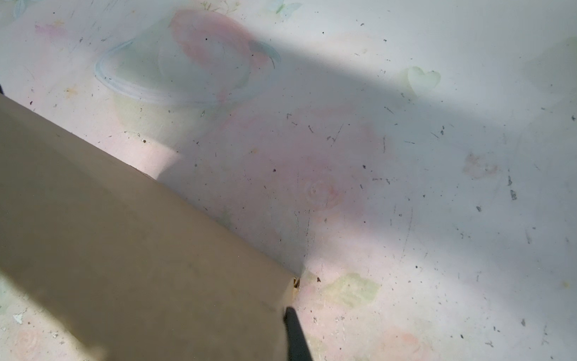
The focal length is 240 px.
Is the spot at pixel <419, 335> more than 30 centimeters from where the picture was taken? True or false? false
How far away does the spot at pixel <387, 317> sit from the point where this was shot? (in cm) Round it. roughly 22 centimeters
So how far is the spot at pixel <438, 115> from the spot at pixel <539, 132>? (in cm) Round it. roughly 9 centimeters
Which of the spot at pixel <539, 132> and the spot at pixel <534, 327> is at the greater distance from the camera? the spot at pixel <539, 132>
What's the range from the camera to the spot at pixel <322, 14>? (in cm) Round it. roughly 31 centimeters
